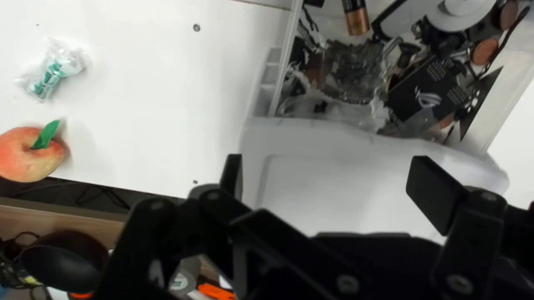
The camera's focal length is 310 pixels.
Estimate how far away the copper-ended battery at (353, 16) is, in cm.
19.7
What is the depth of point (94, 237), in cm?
67.6
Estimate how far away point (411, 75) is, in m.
0.213
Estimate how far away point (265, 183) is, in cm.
21.7
